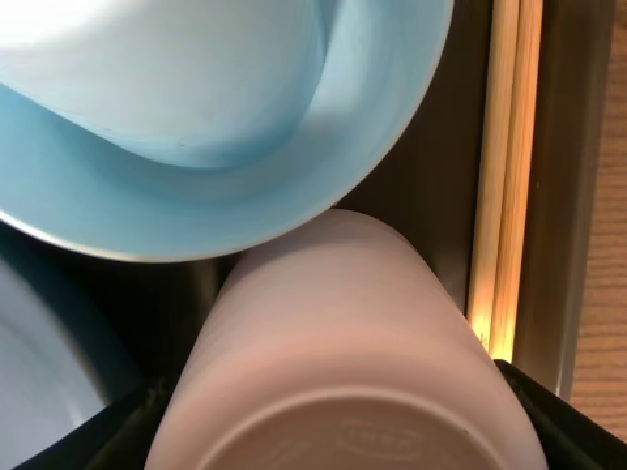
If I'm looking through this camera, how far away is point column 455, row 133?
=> about 12.9 centimeters
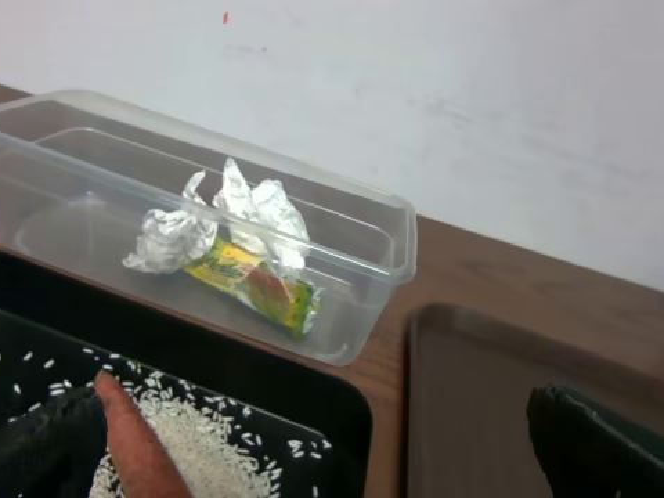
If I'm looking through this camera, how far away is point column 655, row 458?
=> about 6.5 centimeters
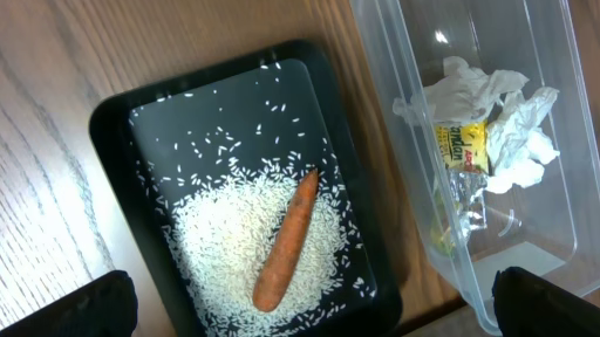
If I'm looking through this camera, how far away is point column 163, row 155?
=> about 32.7 centimeters
